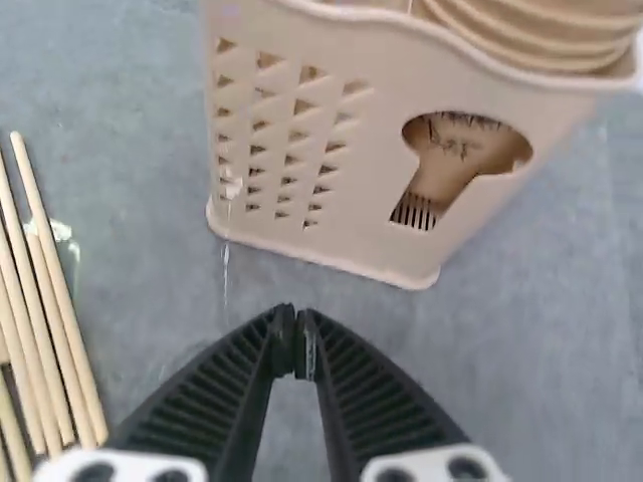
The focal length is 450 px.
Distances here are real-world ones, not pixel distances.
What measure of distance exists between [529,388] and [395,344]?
8.1 cm

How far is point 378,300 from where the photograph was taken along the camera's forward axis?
0.875 feet

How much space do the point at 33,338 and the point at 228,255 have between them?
0.101 metres

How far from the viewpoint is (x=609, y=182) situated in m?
0.364

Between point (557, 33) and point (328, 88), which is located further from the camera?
point (328, 88)

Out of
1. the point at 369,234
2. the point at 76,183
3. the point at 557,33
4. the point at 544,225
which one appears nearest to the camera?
the point at 557,33

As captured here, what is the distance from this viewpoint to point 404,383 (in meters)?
0.098

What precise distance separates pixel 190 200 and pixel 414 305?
0.149 m

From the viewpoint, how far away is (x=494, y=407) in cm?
24.8

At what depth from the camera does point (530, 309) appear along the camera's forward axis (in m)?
0.286

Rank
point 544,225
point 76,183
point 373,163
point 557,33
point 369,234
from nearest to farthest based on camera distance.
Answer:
point 557,33
point 373,163
point 369,234
point 76,183
point 544,225

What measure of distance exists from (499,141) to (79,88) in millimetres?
269

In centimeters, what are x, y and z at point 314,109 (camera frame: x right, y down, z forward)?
(-0.6, -5.0, 17.0)

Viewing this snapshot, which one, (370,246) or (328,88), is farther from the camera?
(370,246)

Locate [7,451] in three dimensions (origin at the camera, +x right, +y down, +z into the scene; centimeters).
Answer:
(-13.9, 9.0, 19.2)

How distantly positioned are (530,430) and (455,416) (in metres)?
0.043

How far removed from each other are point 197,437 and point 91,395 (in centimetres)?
15.7

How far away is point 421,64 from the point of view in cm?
14.4

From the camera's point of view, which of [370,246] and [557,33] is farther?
[370,246]

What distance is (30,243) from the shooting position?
23.9cm

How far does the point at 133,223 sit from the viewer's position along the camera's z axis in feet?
0.849

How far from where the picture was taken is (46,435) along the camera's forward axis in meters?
0.197

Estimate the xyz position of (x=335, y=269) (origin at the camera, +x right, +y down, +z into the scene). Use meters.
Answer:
(0.002, 0.017, 0.271)
